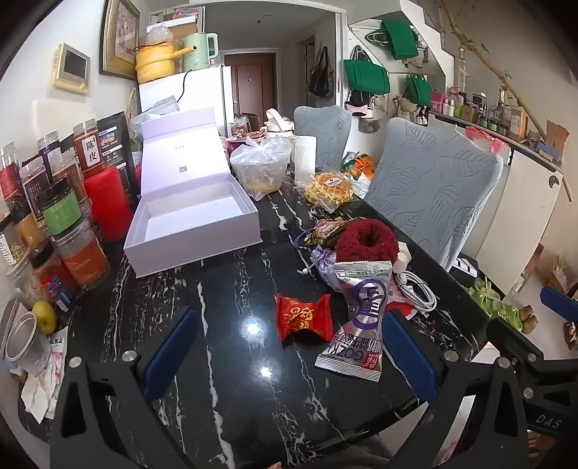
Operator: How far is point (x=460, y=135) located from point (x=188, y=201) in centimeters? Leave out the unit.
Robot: 78.6
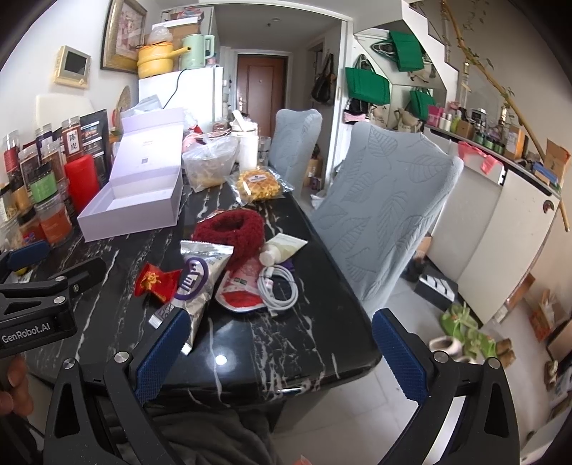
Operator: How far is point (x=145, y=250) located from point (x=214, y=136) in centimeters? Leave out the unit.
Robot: 49.9
